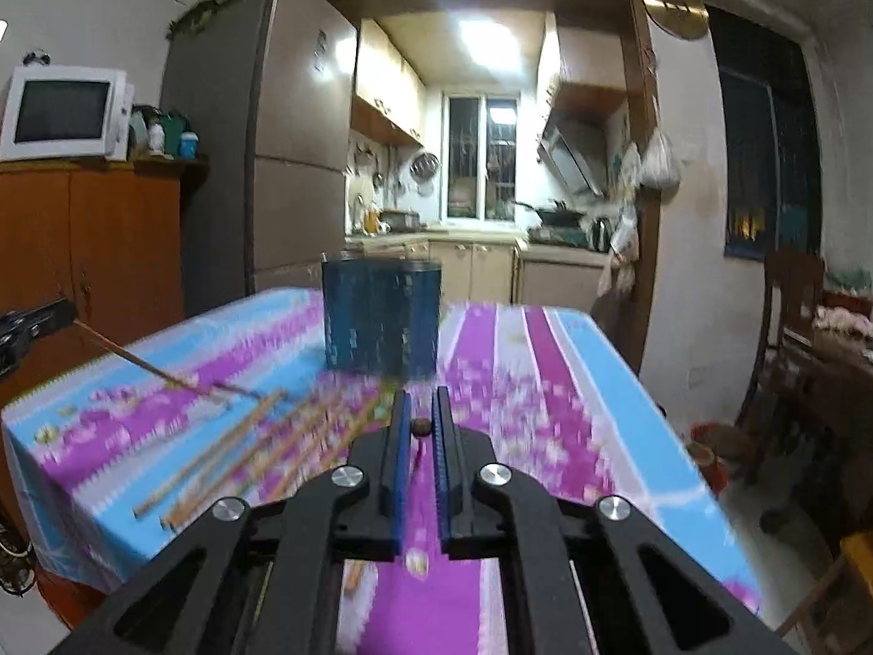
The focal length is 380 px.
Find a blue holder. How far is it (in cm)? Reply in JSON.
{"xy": [382, 317], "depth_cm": 43.8}
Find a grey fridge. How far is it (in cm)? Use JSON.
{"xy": [289, 147], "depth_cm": 111.2}
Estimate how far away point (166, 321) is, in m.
1.00
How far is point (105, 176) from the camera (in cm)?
70.4
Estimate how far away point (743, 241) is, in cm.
128.5
